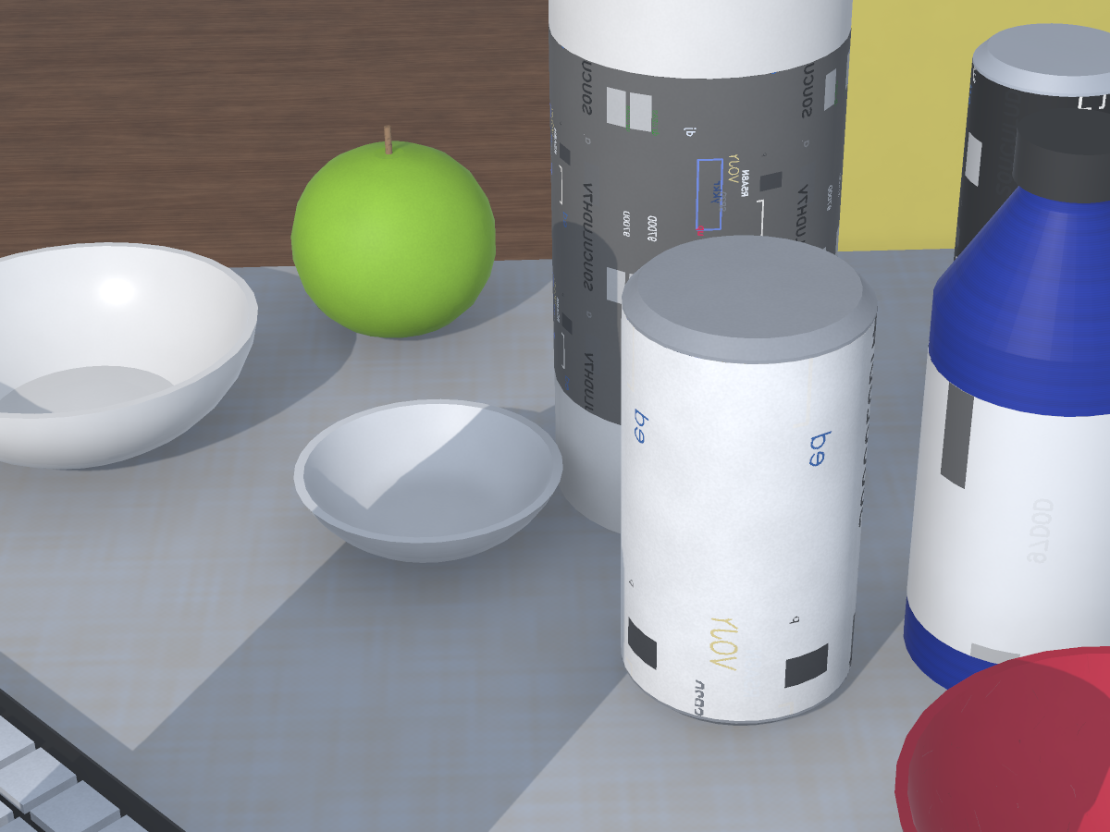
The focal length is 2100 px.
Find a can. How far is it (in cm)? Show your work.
Location: (743, 474)
Edge pixels: (746, 725), (750, 236)
Size in the image = √((750 - 746)² + (725 - 236)²) = 489 px
Physical size ≈ 13.3 cm
Distance from the camera = focal length × physical size / size in the image = 2100 × 13.3 / 489 = 57.1 cm
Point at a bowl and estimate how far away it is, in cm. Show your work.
Location: (428, 478)
Edge pixels: (294, 481), (559, 481)
Size in the image = 559 - 294 = 265 px
Physical size ≈ 8.2 cm
Distance from the camera = focal length × physical size / size in the image = 2100 × 8.2 / 265 = 65.0 cm
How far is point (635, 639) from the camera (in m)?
0.58
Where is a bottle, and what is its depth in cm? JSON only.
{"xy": [1019, 420], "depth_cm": 53.8}
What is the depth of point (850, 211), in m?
2.47
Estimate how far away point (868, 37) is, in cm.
236.0
